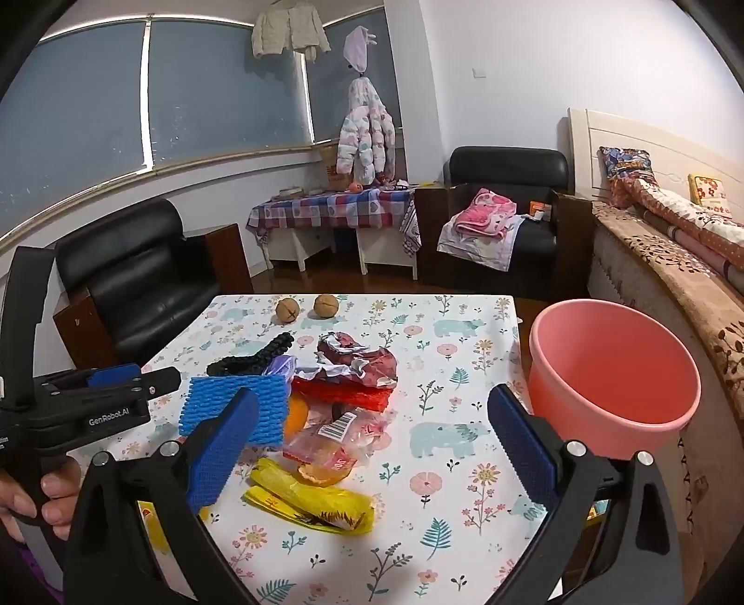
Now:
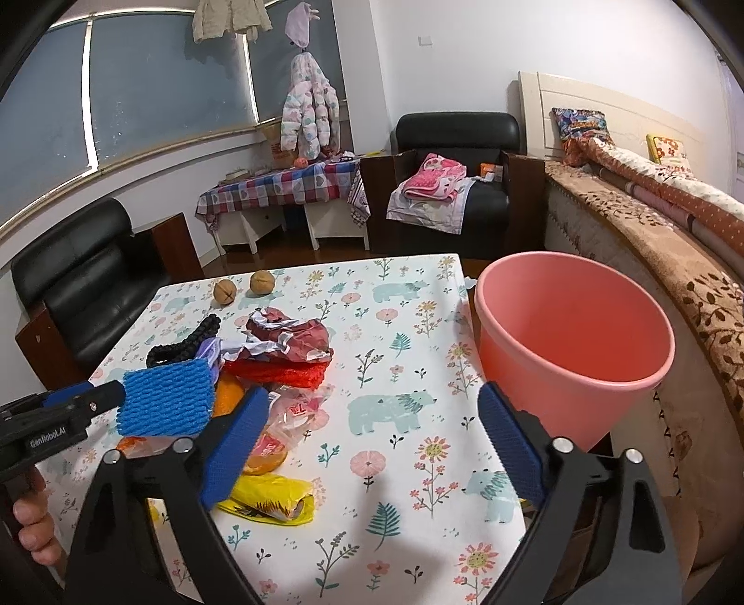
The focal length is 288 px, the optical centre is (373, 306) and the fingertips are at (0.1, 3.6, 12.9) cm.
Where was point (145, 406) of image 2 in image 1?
[214, 412]
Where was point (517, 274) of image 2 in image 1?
[568, 320]
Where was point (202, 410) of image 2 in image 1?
[277, 422]
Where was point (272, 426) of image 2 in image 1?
[347, 444]
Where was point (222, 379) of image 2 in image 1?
[291, 395]
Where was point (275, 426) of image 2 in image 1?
[349, 444]
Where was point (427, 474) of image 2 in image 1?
[478, 496]
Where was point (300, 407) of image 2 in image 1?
[368, 428]
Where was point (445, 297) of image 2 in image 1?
[501, 337]
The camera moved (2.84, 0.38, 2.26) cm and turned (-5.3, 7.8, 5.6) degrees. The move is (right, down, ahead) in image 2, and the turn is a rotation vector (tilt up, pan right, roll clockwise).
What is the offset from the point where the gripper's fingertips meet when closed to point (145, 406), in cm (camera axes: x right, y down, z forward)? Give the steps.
Same point in image 1: (214, 412)
Lens distortion: too large to triangulate
Estimated depth ≈ 14.9 cm
Right of the camera ≈ -16.5 cm
Down from the camera ≈ 7.2 cm
Offset = (right, down, depth) - fingertips = (-16.5, 7.2, 14.9) - (0.1, 3.6, 12.9) = (-16.6, 3.6, 2.0) cm
Between the fingers? no
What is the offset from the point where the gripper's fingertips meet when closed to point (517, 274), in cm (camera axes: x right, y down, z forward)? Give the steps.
Same point in image 1: (568, 320)
Lens distortion: too large to triangulate
Estimated depth ≈ 31.2 cm
Right of the camera ≈ 17.2 cm
Down from the camera ≈ -3.8 cm
Offset = (right, down, depth) - fingertips = (17.2, -3.8, 31.2) - (0.1, 3.6, 12.9) = (17.1, -7.4, 18.3) cm
Between the fingers? no
